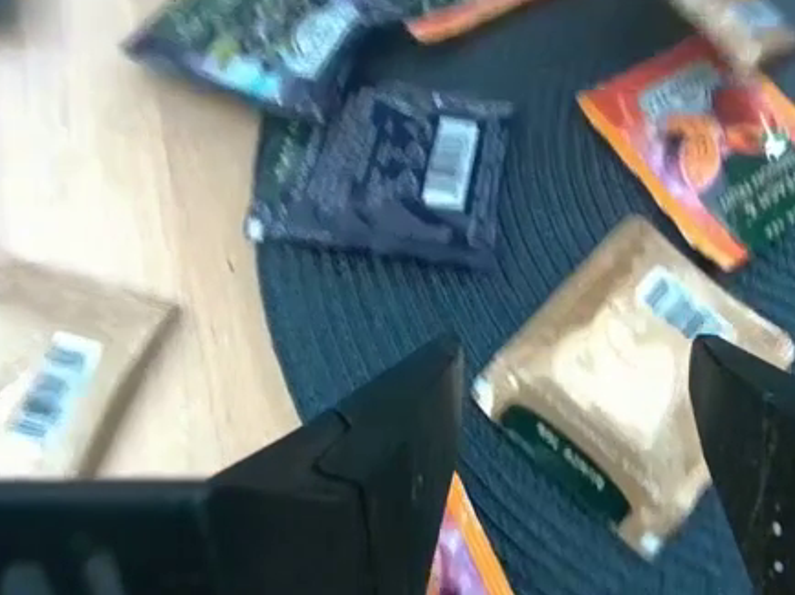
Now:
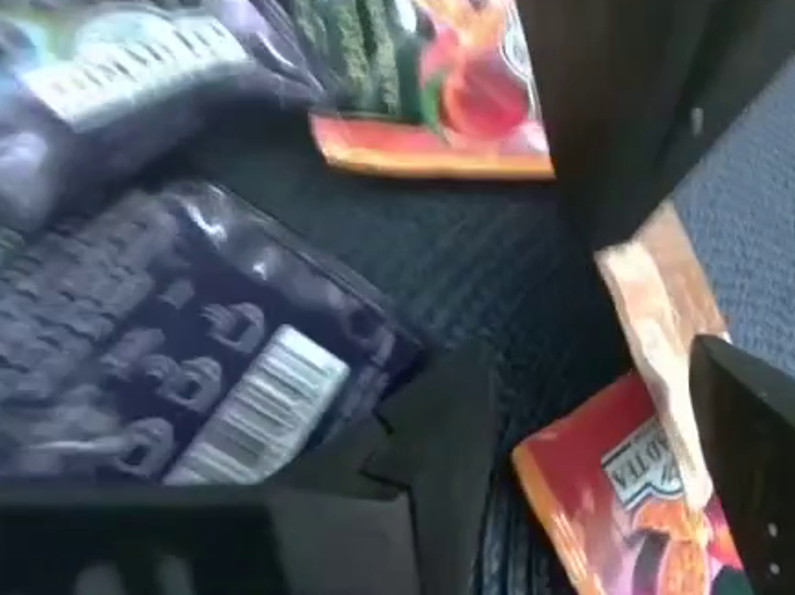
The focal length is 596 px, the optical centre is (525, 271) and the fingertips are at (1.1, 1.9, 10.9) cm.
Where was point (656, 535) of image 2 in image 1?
[674, 138]
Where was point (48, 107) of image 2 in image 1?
[302, 76]
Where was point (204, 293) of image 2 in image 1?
[398, 122]
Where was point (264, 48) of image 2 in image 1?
[365, 3]
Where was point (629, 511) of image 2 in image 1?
[656, 122]
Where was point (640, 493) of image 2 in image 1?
[665, 112]
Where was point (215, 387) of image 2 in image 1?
[423, 156]
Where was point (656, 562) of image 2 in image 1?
[677, 151]
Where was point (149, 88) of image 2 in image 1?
[331, 48]
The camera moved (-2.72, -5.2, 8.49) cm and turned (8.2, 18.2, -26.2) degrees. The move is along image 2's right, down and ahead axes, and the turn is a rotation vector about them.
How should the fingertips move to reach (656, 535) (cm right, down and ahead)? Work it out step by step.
In image 1: (674, 138)
Lens distortion: small
Corrected for the turn = (674, 138) rotated by (-8.2, -18.2, 26.2) degrees = (509, 260)
Shift in y = 260 - 535 = -275 px
Pixels from centre = 260 - 271 = -11 px
Depth = (focal length * move down - pixels from centre * move ahead) / shift = (596 * (-5.2) - (-11) * 8.49) / (-275) = (-3099.2 - (-93.39)) / (-275) = -3005.81 / (-275) = 10.9 cm
Right of the camera = (x - centre x) * depth / focal length = (656 - 525) * 10.9 / 596 = 2.4 cm
Down from the camera = (y - centre y) * depth / focal length = (535 - 271) * 10.9 / 596 = 4.8 cm
From the fingertips = (right, down, depth) - fingertips = (2.4, 4.8, 10.9) - (1.1, 1.9, 10.9) = (1.3, 2.9, 0.0) cm
If I closed now, would that point be between the fingertips? no
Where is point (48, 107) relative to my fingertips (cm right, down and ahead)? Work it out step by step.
In image 1: (302, 76)
Lens distortion: small
Corrected for the turn = (302, 76) rotated by (-8.2, -18.2, 26.2) degrees = (186, 11)
Shift in x = 186 - 48 = 138 px
Pixels from centre = 186 - 525 = -339 px
Depth = (focal length * move right - pixels from centre * move ahead) / shift = (596 * (-2.72) - (-339) * 8.49) / 138 = (-1621.12 - (-2878.11)) / 138 = 1256.99 / 138 = 9.1 cm
Right of the camera = (x - centre x) * depth / focal length = (48 - 525) * 9.1 / 596 = -7.3 cm
Down from the camera = (y - centre y) * depth / focal length = (107 - 271) * 9.1 / 596 = -2.5 cm
From the fingertips = (right, down, depth) - fingertips = (-7.3, -2.5, 9.1) - (1.1, 1.9, 10.9) = (-8.4, -4.4, -1.8) cm
If I closed now, would that point be between the fingertips? no
